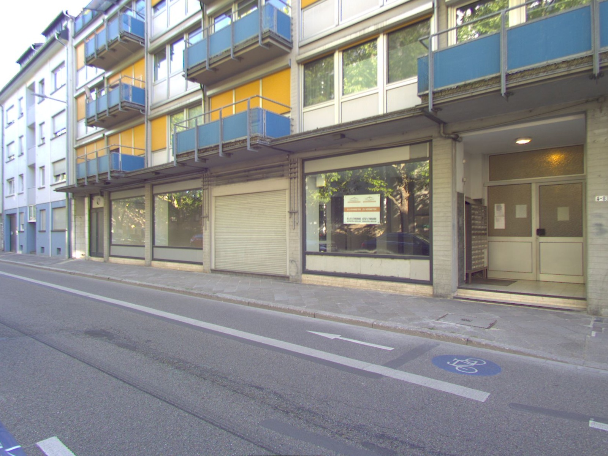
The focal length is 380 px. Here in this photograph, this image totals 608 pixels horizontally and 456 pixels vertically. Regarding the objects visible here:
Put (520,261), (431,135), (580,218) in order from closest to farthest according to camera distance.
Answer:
(431,135)
(580,218)
(520,261)

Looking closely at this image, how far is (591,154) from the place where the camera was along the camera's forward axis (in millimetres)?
7251

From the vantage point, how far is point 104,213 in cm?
1803

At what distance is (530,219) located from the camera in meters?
9.27

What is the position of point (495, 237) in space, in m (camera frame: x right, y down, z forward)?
(4.75, 0.23, 9.72)

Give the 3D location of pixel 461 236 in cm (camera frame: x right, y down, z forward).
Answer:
(328, 18, 817)

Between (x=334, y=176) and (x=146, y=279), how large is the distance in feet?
22.5

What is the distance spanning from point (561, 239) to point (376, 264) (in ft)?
13.6

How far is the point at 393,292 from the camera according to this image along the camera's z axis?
28.6 ft

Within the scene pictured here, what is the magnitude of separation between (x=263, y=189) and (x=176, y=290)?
3794mm

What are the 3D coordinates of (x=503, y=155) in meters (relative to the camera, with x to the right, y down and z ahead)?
(4.91, -1.73, 9.65)

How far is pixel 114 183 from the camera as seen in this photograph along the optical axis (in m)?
16.2

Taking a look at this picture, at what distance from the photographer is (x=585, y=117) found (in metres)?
6.98

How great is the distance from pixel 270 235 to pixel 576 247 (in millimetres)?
7457

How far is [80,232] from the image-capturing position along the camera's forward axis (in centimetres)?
2056

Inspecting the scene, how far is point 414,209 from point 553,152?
7.59m

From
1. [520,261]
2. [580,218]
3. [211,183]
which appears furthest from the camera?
[211,183]

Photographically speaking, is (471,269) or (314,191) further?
(314,191)

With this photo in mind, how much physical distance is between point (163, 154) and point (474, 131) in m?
11.5

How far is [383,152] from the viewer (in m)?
9.00

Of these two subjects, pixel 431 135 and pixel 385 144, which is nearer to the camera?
pixel 431 135

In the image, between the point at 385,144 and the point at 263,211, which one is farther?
the point at 263,211

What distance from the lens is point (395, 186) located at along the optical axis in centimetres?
1488
